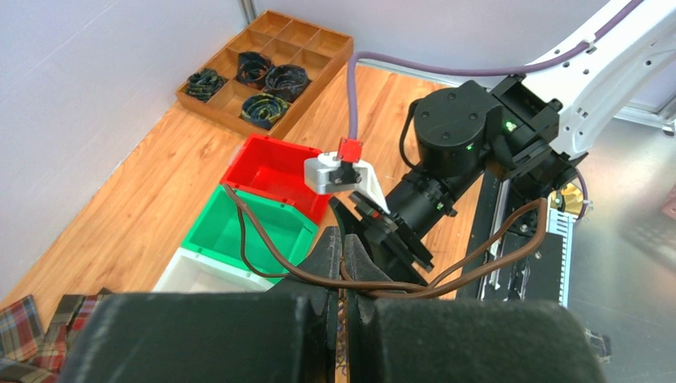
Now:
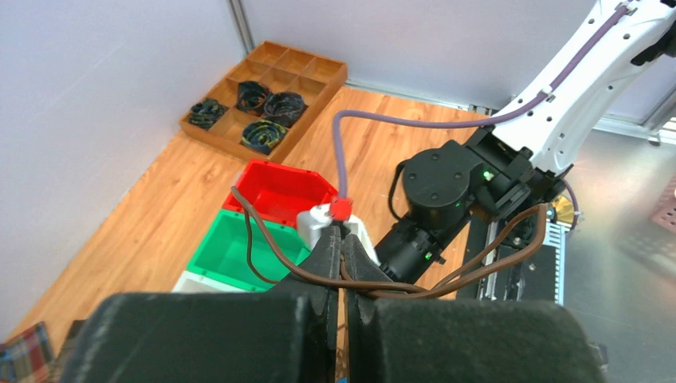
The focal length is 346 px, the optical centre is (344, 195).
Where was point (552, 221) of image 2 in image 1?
[560, 209]
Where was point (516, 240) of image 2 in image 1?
[523, 227]
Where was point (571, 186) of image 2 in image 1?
[582, 174]
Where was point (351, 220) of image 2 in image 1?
moved
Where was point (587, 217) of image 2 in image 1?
[596, 206]
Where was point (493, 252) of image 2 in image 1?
[498, 240]
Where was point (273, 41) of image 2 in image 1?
[275, 11]
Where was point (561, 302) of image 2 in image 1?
[566, 293]
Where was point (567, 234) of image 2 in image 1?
[575, 223]
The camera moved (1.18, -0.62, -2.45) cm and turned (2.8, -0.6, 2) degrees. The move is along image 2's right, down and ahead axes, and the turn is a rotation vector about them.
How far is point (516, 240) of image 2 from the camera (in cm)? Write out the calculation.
Match in image 1: (523, 227)
Lens distortion: small
With the camera's turn undone = (523, 227) rotated by (-2.8, 0.6, -2) degrees = (530, 238)
Disparity in x = 530 - 516 = 14 px
Pixels from centre = 530 - 344 = 186 px
Depth = (focal length × move right - pixels from centre × move ahead) / disparity = (346 × 1.18 - 186 × (-2.45)) / 14 = (408.28 - (-455.7)) / 14 = 863.98 / 14 = 61.7 cm
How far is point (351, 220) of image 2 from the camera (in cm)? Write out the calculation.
Match in image 1: it moved, so can't triangulate
Depth ≈ 31.5 cm
